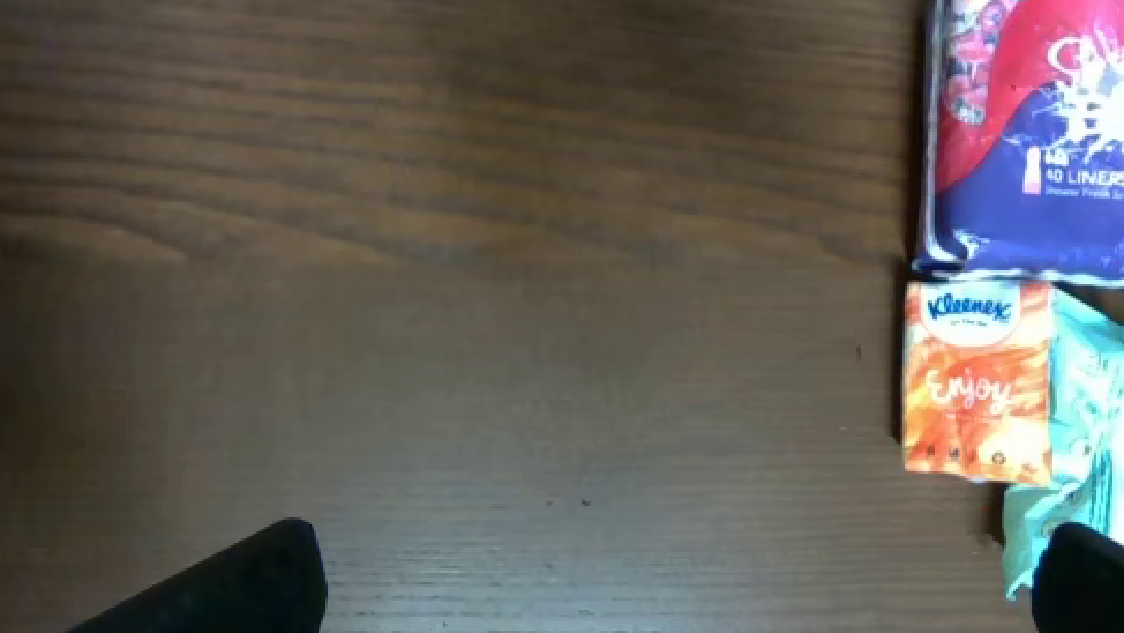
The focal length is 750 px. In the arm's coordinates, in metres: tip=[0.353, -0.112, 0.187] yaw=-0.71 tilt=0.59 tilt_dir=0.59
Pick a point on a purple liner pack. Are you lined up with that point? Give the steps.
Purple liner pack: pixel (1097, 123)
Where the gripper would land: (579, 444)
Offset right in the image ≈ 0.176 m
Offset up in the image ≈ 0.116 m
Image right, in the arm's axes = (cos(yaw), sin(yaw)) = (cos(-0.71), sin(-0.71)) = (0.758, -0.652)
Image up, in the arm's axes = (-sin(yaw), cos(yaw)) = (0.652, 0.758)
Move = offset right × image right + offset up × image up = 0.176 × (0.758, -0.652) + 0.116 × (0.652, 0.758) = (0.209, -0.027) m
Goal = tip + move = (0.353, -0.112) + (0.209, -0.027) = (0.562, -0.139) m
Distance to move = √(0.209² + (-0.027)²) = 0.211 m
Lined up (within 0.02 m)? 0.211 ≥ 0.02, so no
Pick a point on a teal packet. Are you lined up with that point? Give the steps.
Teal packet: pixel (1122, 386)
Where the gripper would land: (579, 444)
Offset right in the image ≈ 0.204 m
Offset up in the image ≈ 0.024 m
Image right, in the arm's axes = (cos(yaw), sin(yaw)) = (cos(-0.71), sin(-0.71)) = (0.758, -0.652)
Image up, in the arm's axes = (-sin(yaw), cos(yaw)) = (0.652, 0.758)
Move = offset right × image right + offset up × image up = 0.204 × (0.758, -0.652) + 0.024 × (0.652, 0.758) = (0.170, -0.115) m
Goal = tip + move = (0.353, -0.112) + (0.170, -0.115) = (0.523, -0.227) m
Distance to move = √(0.170² + (-0.115)²) = 0.205 m
Lined up (within 0.02 m)? 0.205 ≥ 0.02, so no
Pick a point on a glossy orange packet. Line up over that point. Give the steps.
Glossy orange packet: pixel (979, 322)
Where the gripper would land: (579, 444)
Offset right in the image ≈ 0.146 m
Offset up in the image ≈ 0.048 m
Image right, in the arm's axes = (cos(yaw), sin(yaw)) = (cos(-0.71), sin(-0.71)) = (0.758, -0.652)
Image up, in the arm's axes = (-sin(yaw), cos(yaw)) = (0.652, 0.758)
Move = offset right × image right + offset up × image up = 0.146 × (0.758, -0.652) + 0.048 × (0.652, 0.758) = (0.142, -0.059) m
Goal = tip + move = (0.353, -0.112) + (0.142, -0.059) = (0.495, -0.171) m
Distance to move = √(0.142² + (-0.059)²) = 0.154 m
Lined up before moving (within 0.02 m)? 0.154 ≥ 0.02, so no
